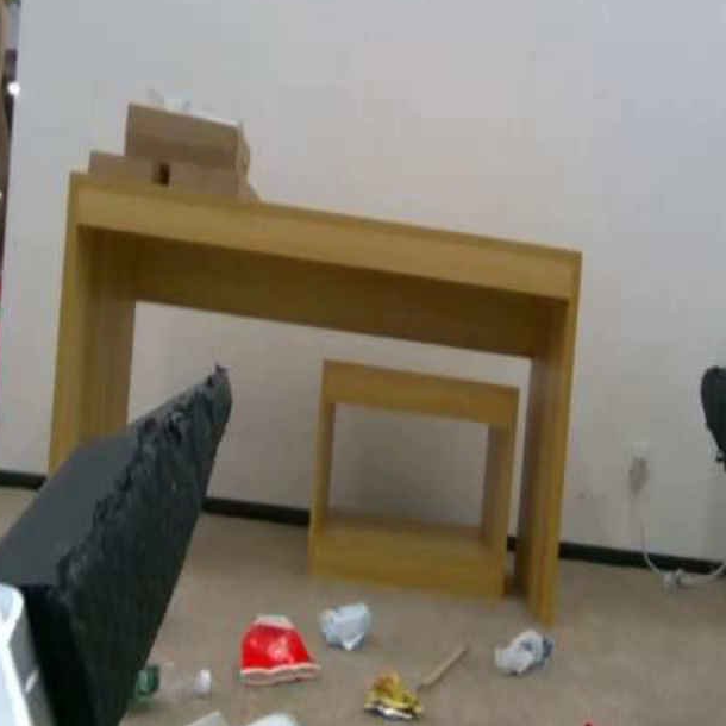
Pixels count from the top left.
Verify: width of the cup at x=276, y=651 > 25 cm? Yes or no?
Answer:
no
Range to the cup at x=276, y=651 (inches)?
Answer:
roughly 44.1 in
